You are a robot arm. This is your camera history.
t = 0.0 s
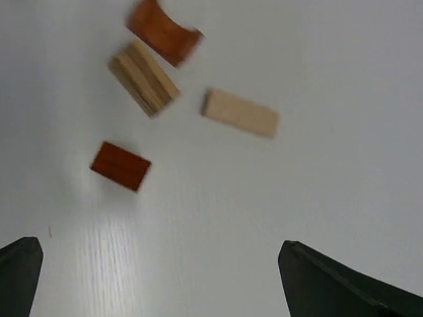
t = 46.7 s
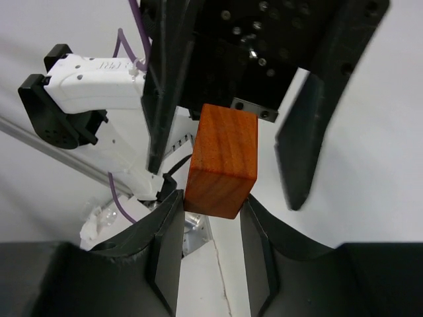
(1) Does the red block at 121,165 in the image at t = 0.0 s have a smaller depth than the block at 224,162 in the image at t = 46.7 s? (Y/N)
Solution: N
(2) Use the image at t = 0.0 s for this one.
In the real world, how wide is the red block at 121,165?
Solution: 2.8 cm
